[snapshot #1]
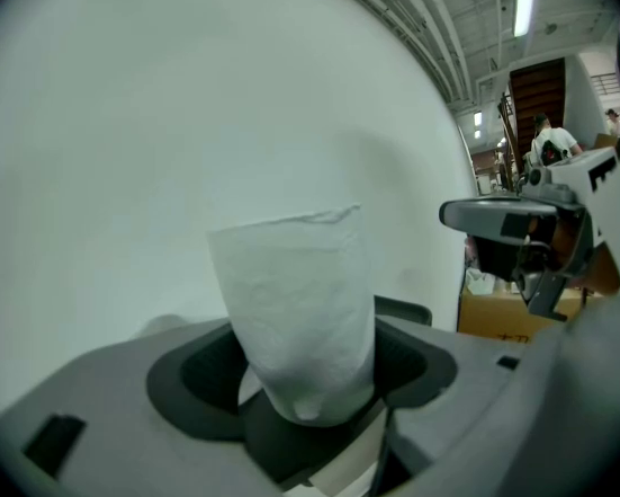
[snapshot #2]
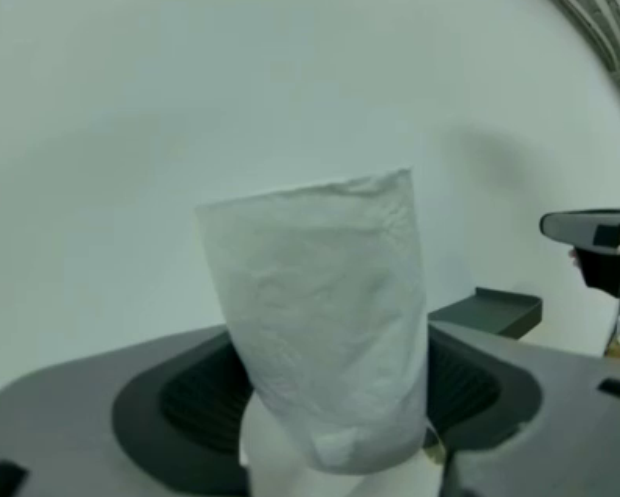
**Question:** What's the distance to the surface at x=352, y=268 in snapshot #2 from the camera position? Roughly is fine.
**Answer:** ~7 cm

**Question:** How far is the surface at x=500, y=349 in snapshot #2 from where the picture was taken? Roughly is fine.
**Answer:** ~7 cm

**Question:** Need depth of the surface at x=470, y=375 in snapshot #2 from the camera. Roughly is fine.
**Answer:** ~7 cm

